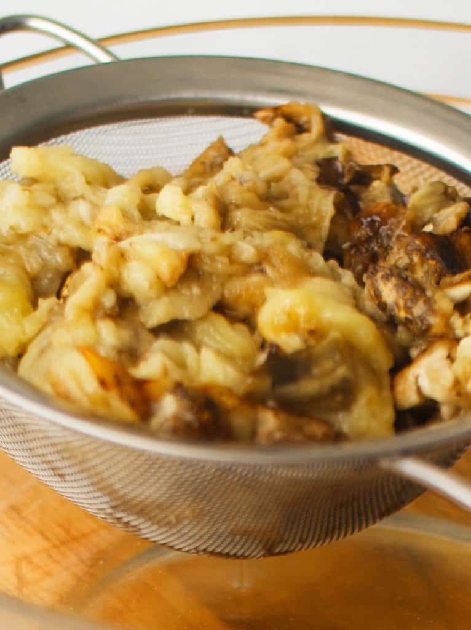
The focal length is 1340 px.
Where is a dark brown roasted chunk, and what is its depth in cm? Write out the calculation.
Position in the image: (408, 300)
Edges: (366, 272), (448, 327)
Size in pixels = sqrt((448 - 366)^2 + (327 - 272)^2) = 99 px
Physical size: about 3.5 cm
Distance = focal length * physical size / size in pixels = 1340 * 3.5 / 99 = 47.4 cm
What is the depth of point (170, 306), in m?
0.46
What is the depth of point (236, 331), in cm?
46.0
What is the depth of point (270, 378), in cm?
45.2
